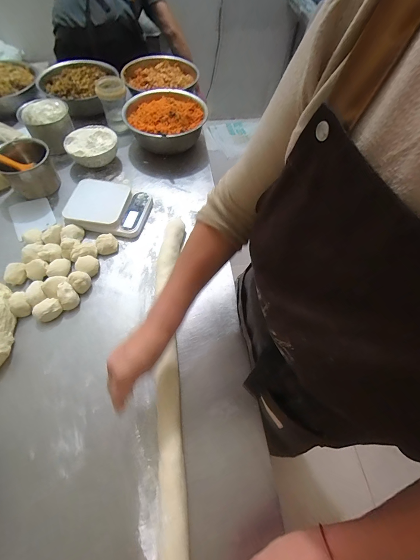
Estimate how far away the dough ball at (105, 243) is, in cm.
61.1
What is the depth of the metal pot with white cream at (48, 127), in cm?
75.9
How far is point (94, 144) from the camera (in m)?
0.712
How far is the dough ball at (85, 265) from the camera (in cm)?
57.7
